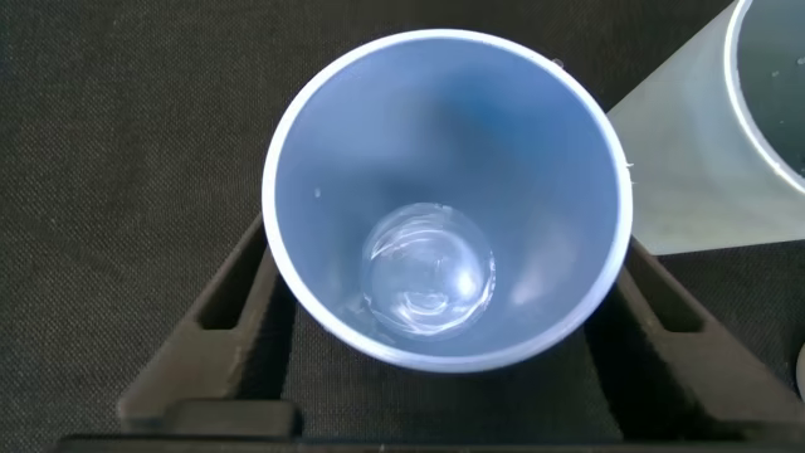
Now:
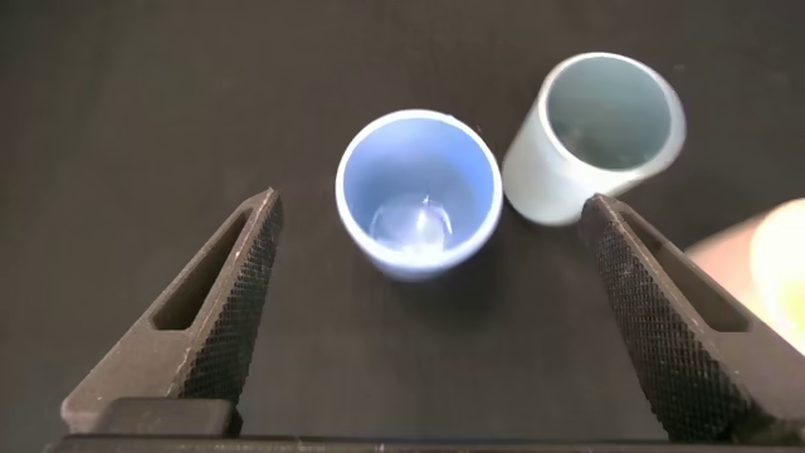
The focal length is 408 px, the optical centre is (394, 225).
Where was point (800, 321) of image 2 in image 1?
out of view
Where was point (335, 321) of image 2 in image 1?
[307, 402]
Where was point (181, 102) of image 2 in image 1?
[66, 44]
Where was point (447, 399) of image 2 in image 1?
out of view
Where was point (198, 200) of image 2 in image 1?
[92, 205]
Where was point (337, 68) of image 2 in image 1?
out of view
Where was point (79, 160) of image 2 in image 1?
out of view
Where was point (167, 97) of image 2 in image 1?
[44, 35]
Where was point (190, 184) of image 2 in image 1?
[80, 178]
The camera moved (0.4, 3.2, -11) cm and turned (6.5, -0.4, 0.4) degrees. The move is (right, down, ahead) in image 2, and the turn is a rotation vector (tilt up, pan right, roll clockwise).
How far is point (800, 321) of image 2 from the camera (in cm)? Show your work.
In image 1: out of view, so can't triangulate
Depth: about 18.6 cm
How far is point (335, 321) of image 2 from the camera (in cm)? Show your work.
In image 1: (307, 402)
Lens distortion: small
With the camera's turn undone = (307, 402) rotated by (-6.5, 0.4, -0.4) degrees = (306, 460)
Shift in y = 460 - 321 = 139 px
Pixels from centre = 460 - 225 = 235 px
Depth = (focal length * move down - pixels from centre * move ahead) / shift = (408 * 3.2 - 235 * (-11)) / 139 = (1305.6 - (-2585)) / 139 = 3890.6 / 139 = 28.0 cm
